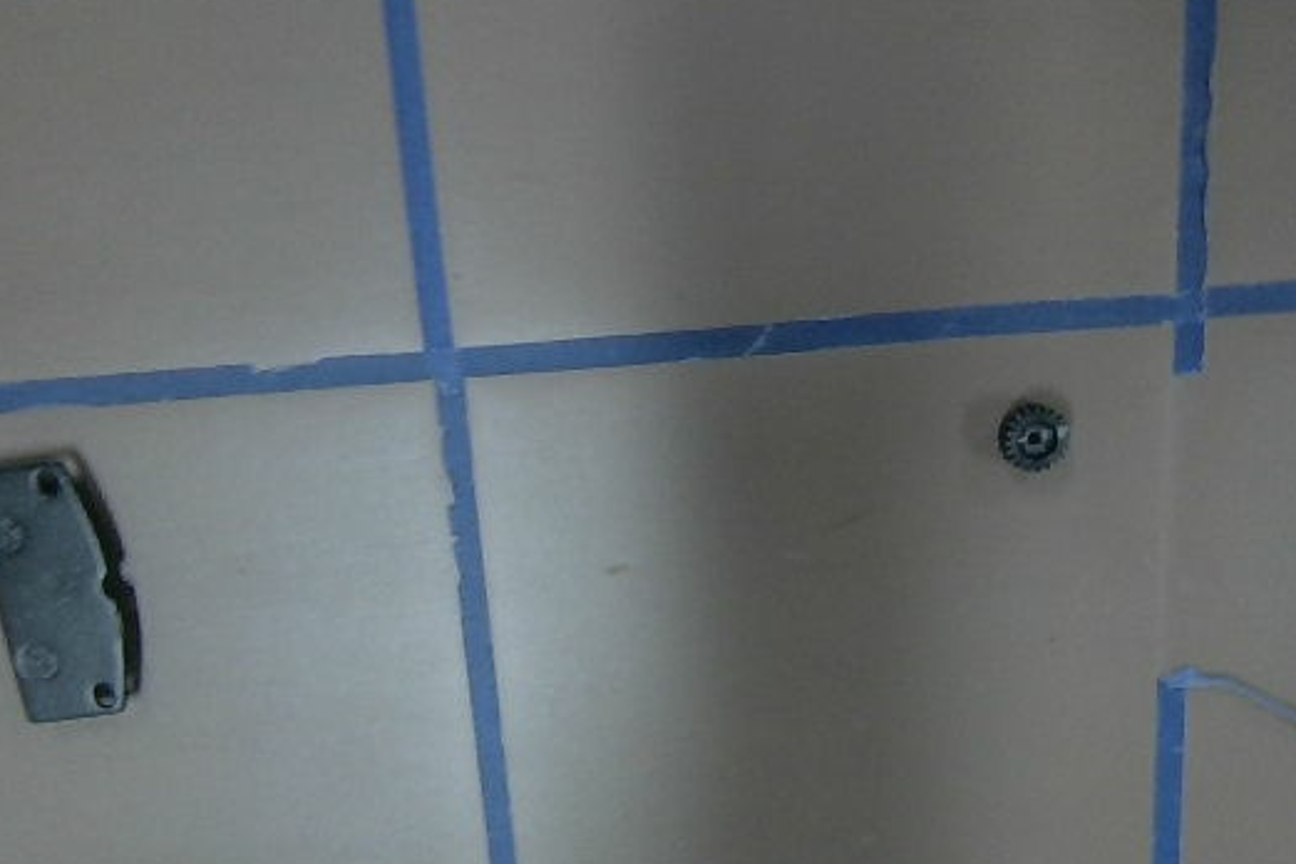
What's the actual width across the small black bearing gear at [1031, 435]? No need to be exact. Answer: Roughly 2 centimetres.
